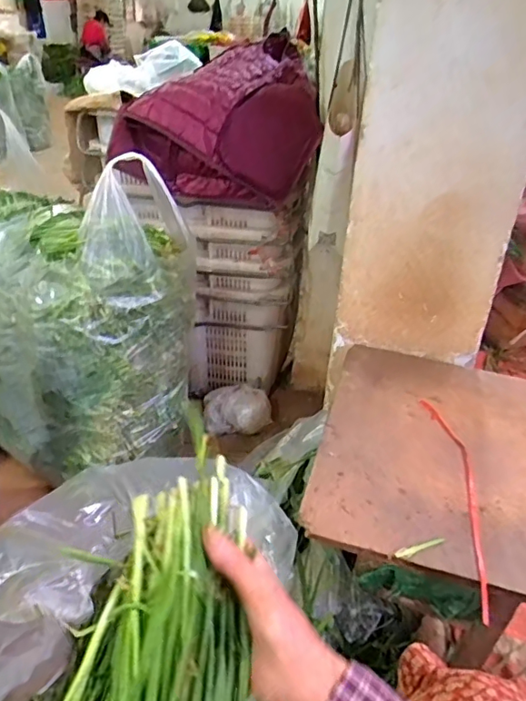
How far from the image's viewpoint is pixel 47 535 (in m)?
0.84

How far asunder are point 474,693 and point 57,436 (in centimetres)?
88.0

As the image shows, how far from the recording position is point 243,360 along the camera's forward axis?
4.735 ft

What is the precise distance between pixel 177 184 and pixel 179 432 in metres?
0.55

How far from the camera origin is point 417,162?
2.812 feet

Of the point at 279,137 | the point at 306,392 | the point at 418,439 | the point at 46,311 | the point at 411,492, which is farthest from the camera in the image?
the point at 306,392

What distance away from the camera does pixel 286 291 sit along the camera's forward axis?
4.173ft

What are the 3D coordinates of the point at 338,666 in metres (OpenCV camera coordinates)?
(0.049, 0.206, 0.344)

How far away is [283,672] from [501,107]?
30.69 inches

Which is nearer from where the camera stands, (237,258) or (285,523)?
(285,523)

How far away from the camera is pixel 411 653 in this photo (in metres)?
0.52

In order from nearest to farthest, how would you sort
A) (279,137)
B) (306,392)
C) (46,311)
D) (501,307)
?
(46,311), (279,137), (306,392), (501,307)

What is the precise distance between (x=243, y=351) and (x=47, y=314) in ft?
1.96

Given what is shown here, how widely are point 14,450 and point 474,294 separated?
1.01 m

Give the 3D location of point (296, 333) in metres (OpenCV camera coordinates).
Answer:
(0.099, -0.050, 1.541)

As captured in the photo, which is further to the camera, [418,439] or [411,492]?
[418,439]

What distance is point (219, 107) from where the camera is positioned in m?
1.03

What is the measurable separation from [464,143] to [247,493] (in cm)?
65.1

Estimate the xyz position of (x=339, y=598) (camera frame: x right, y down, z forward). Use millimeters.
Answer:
(112, 365, 773)

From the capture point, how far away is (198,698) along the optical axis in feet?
1.01

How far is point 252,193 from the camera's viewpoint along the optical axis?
1085 mm

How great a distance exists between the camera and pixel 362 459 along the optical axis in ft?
2.41

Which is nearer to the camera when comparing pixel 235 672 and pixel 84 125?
pixel 235 672
